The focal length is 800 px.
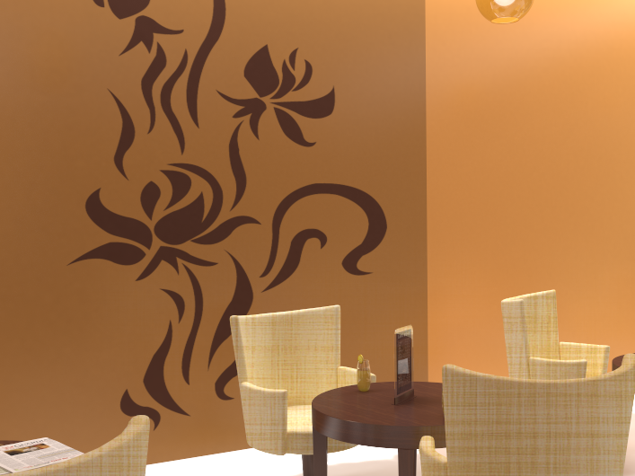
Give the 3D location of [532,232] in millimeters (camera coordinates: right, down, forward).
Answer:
(1594, -42, 5914)

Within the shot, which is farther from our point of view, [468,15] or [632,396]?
[468,15]

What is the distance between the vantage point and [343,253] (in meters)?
5.16

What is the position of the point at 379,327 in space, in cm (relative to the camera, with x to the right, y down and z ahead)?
(41, 60, 530)

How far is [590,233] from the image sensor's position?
620cm

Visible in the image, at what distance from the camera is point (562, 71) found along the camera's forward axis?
603 centimetres

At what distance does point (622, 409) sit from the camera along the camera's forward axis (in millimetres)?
2610

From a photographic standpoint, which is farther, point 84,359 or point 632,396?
point 84,359

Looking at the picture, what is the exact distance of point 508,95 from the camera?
5788 millimetres

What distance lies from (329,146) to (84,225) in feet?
5.29

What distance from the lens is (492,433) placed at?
99.9 inches

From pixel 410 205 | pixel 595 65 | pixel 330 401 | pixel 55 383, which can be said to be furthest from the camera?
pixel 595 65

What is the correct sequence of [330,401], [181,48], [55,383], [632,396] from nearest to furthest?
[632,396] → [330,401] → [55,383] → [181,48]

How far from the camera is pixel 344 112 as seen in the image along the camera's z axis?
5.15 metres

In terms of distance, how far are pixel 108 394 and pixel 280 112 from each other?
6.46 ft

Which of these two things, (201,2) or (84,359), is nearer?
(84,359)

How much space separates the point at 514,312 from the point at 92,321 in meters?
2.43

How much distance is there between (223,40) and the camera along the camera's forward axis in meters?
4.76

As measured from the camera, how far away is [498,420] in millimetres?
2524

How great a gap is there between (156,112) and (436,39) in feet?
6.75

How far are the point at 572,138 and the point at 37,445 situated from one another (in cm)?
464

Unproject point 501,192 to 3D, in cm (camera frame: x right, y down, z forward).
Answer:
(133, -33, 577)

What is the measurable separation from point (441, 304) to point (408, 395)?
1.98 metres
